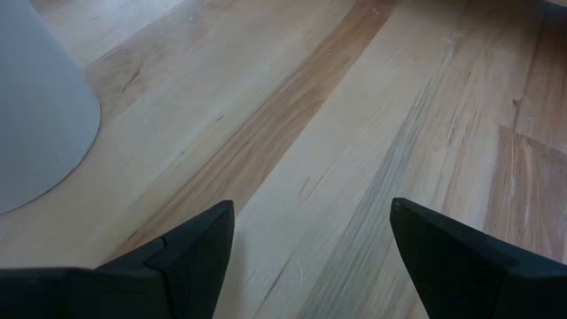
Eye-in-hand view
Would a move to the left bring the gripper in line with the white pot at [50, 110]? yes
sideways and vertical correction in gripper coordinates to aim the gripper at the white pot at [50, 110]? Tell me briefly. Move 0.104 m left and 0.036 m up.
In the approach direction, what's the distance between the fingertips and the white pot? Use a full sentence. In the gripper's forward direction, the gap from the tips to the white pot measures 0.016 m.
